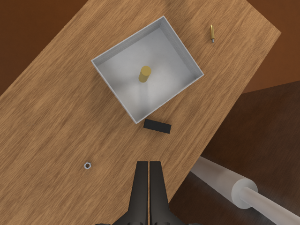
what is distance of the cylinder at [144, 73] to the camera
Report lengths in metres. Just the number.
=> 0.396
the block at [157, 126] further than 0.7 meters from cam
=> no
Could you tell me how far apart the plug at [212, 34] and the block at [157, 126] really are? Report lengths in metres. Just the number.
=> 0.334
